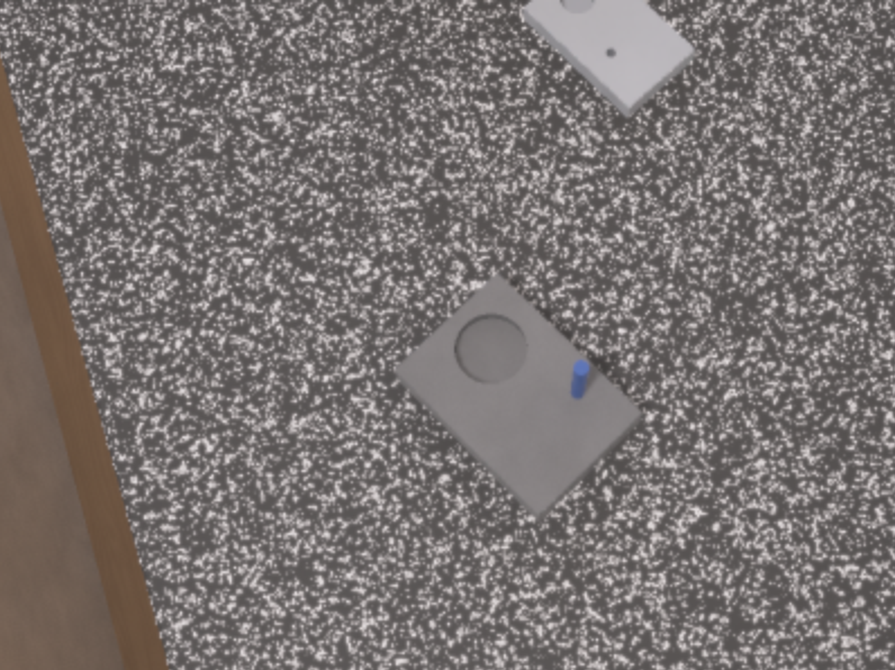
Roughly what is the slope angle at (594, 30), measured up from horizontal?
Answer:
approx. 0 degrees
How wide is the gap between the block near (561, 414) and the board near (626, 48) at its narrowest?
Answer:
approx. 8.7 centimeters
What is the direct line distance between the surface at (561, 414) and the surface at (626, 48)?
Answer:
approx. 15.3 centimeters
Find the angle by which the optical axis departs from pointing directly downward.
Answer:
approx. 17 degrees
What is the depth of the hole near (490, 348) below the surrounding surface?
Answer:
approx. 0.6 centimeters
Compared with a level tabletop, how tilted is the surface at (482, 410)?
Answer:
approx. 0 degrees
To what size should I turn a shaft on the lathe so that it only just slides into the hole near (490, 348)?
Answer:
approx. 2.6 centimeters
